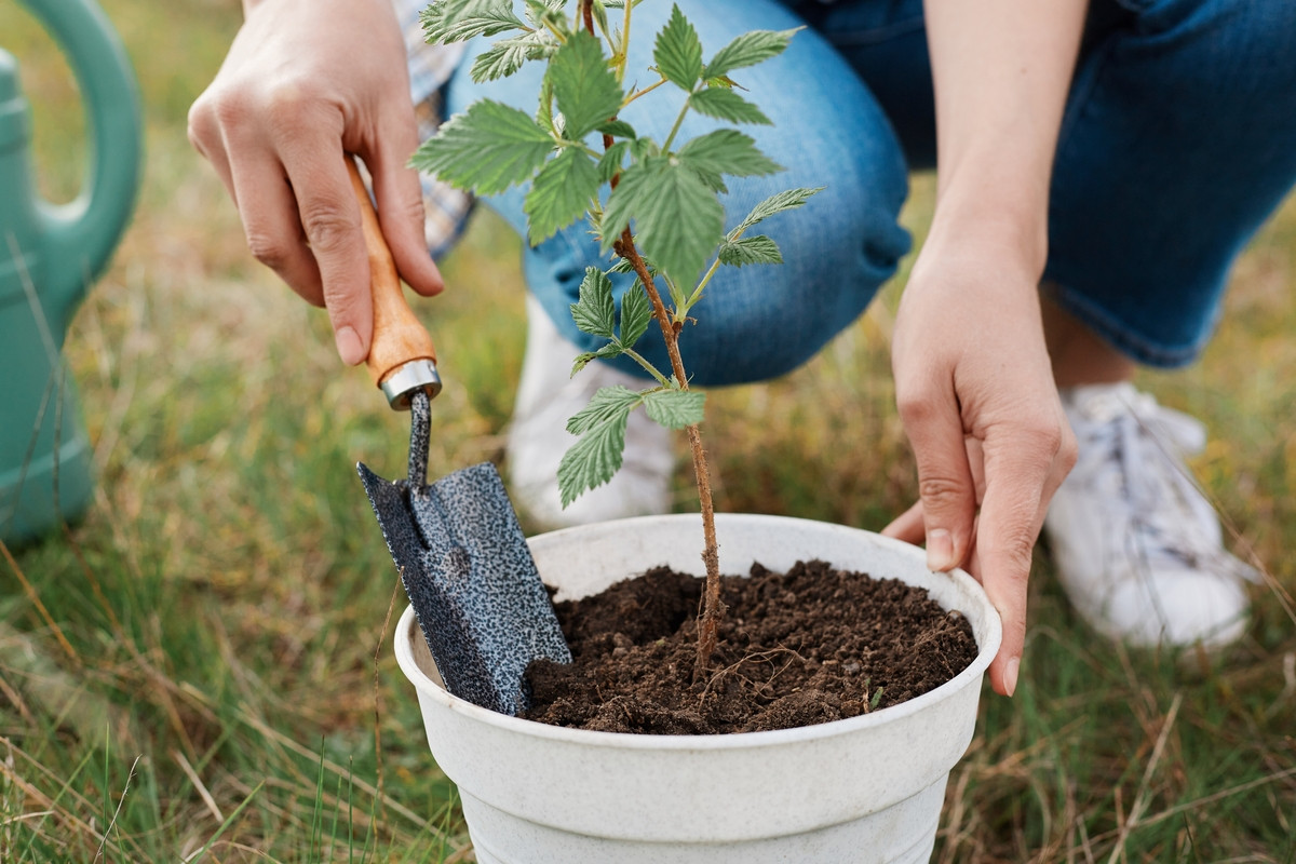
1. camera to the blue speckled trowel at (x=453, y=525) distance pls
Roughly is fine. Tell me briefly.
About 69 cm.
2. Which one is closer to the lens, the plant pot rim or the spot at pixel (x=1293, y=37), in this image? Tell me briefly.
The plant pot rim is closest.
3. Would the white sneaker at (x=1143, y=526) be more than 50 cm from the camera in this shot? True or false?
true
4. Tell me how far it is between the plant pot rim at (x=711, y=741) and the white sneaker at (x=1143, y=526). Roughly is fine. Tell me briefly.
roughly 54 cm
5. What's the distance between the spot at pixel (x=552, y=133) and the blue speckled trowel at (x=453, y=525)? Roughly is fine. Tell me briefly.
It's about 21 cm.
